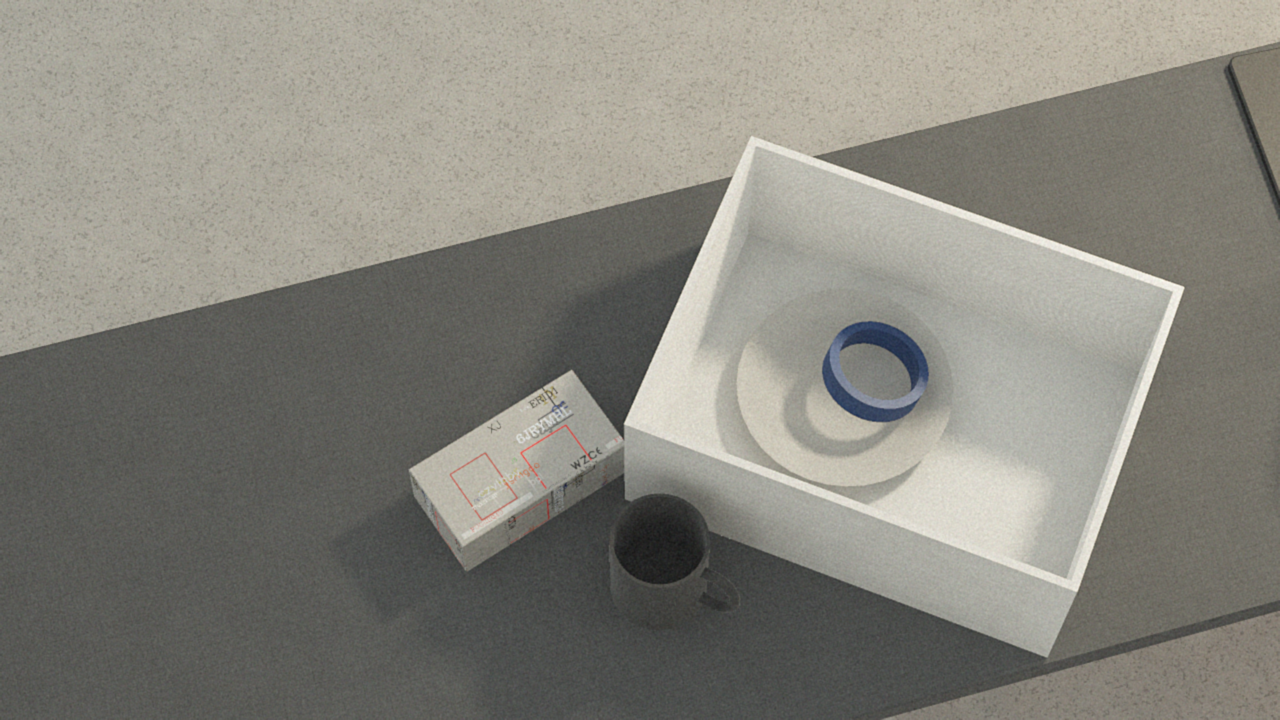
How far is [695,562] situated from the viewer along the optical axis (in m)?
2.332

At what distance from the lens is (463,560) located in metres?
2.311

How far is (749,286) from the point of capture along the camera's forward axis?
244.8 cm

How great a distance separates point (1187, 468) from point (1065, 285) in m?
0.209

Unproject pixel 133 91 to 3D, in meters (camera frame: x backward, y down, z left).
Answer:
(-3.318, -0.340, 0.641)

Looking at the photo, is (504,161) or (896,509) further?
(504,161)

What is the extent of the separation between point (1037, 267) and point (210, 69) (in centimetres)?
138.6

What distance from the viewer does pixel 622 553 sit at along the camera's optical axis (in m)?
2.324

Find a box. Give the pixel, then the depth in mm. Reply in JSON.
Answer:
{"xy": [518, 470], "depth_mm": 2304}

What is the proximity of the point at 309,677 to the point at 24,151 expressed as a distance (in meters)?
1.227

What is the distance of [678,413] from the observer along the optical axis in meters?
2.394

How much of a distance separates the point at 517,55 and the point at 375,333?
3.234 feet

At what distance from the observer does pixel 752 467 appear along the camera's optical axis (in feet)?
7.188

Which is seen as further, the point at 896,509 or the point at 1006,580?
the point at 896,509

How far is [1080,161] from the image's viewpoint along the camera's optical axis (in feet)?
8.230

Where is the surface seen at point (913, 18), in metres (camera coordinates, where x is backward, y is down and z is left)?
(-3.367, -0.439, -0.351)

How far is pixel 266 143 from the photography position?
328.7cm

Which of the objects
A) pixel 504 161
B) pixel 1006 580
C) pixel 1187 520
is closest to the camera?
pixel 1006 580
